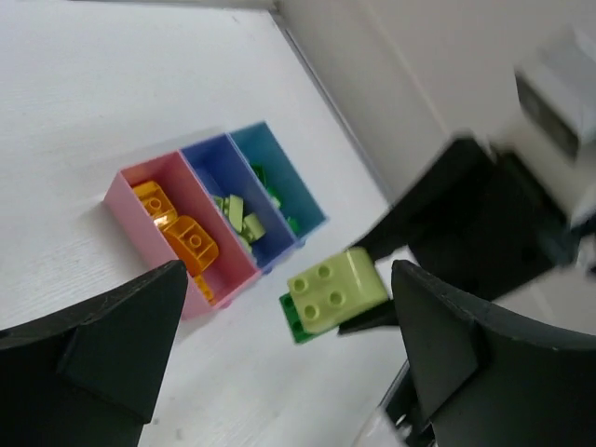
farther from viewpoint pixel (198, 121) vs pixel (143, 304): pixel (198, 121)
shallower of pixel (164, 66) and pixel (47, 342): pixel (47, 342)
distance to pixel (302, 288) minus distance to pixel (56, 399): 13.6 centimetres
distance from pixel (164, 66) to pixel (143, 304): 51.2 centimetres
line length pixel (47, 342) to pixel (198, 121): 50.1 centimetres
